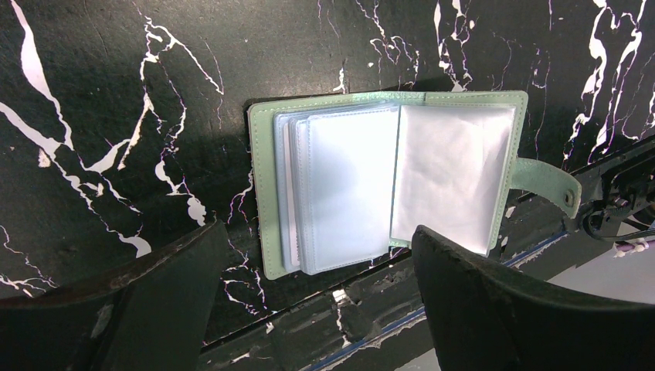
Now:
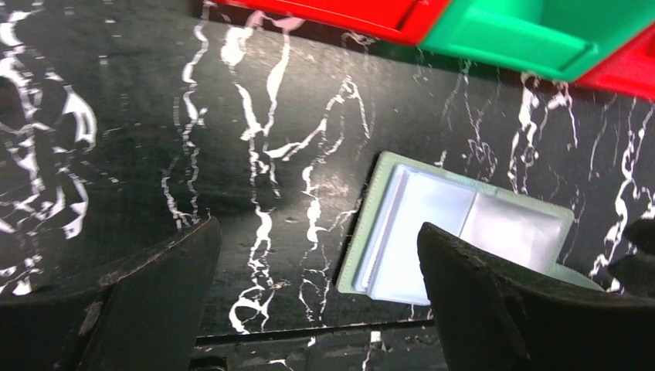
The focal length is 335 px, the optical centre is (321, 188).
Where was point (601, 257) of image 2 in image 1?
[580, 117]
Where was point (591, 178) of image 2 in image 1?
[552, 27]
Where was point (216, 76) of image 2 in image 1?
out of view
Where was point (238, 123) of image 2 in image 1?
[20, 149]
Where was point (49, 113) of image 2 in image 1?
out of view
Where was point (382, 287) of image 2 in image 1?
[321, 257]
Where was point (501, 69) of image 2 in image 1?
out of view
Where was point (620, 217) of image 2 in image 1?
[598, 61]
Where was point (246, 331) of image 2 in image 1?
hidden
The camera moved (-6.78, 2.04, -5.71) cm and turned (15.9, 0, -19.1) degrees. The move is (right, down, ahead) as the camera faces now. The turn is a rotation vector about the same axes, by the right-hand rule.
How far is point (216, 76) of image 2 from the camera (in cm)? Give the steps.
Match in image 1: out of view, so can't triangulate
Depth ≈ 18.6 cm
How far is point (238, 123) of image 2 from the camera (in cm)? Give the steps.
Match in image 1: (20, 149)
Lens distortion: small
With the camera's turn undone = (20, 149) rotated by (-15.9, 0, 19.1) degrees = (43, 147)
Disparity in x = 43 − 238 = -195 px
Pixels from centre = 43 − 321 = -278 px
Depth = (focal length × move right − pixels from centre × move ahead) / disparity = (335 × (-6.78) − (-278) × (-5.71)) / (-195) = (-2271.3 − 1587.38) / (-195) = -3858.68 / (-195) = 19.8 cm
